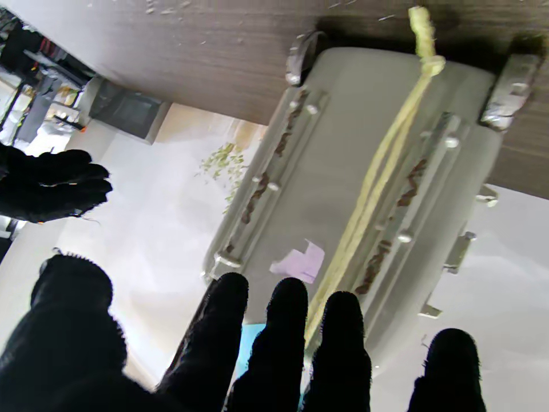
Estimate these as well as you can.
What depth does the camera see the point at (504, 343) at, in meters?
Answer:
0.379
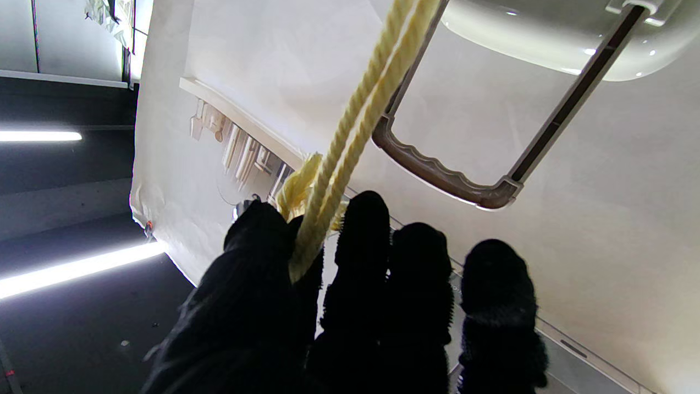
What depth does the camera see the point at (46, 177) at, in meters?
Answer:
2.159
